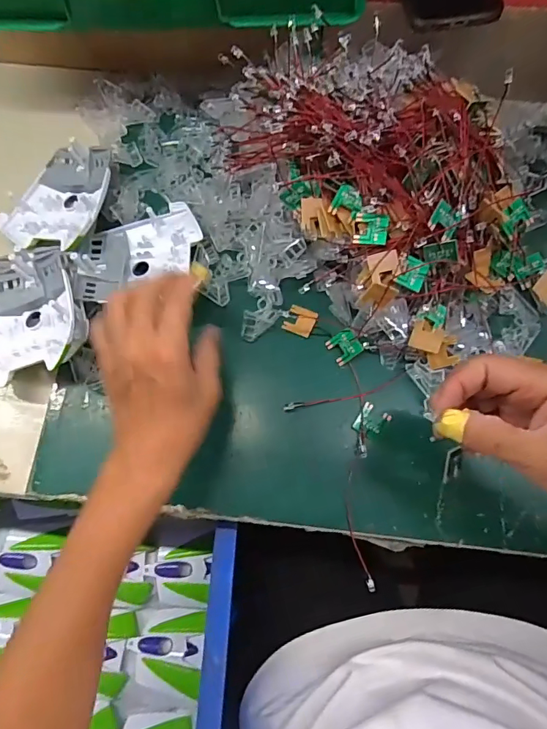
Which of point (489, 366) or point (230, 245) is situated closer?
point (489, 366)

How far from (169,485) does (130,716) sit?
17.26 inches

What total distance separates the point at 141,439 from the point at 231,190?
9.81 inches

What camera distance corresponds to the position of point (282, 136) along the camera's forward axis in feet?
1.260

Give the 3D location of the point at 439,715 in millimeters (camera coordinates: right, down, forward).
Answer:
(126, 268, 356)

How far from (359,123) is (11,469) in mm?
393

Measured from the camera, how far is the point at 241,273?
0.414m

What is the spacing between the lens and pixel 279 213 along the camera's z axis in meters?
0.415

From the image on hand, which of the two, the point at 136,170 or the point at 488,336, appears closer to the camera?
the point at 488,336

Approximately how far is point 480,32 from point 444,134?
145 millimetres

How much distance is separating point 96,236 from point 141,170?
3.30 inches

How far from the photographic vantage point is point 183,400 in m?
0.310

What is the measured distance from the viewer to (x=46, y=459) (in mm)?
390

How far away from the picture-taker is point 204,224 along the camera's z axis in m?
0.431

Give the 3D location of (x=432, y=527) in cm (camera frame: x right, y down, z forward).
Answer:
(12.6, 12.9, 36.9)

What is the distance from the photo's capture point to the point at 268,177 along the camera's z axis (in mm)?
418

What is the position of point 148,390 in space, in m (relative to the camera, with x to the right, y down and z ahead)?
(-0.081, 0.017, 0.304)

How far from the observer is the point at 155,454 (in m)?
0.303

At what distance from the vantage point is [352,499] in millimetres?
369

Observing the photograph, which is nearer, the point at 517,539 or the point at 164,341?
the point at 164,341

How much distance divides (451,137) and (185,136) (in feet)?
0.831

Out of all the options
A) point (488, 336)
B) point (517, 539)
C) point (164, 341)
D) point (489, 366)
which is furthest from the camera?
point (488, 336)

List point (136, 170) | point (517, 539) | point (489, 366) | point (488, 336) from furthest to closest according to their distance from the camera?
point (136, 170), point (488, 336), point (517, 539), point (489, 366)
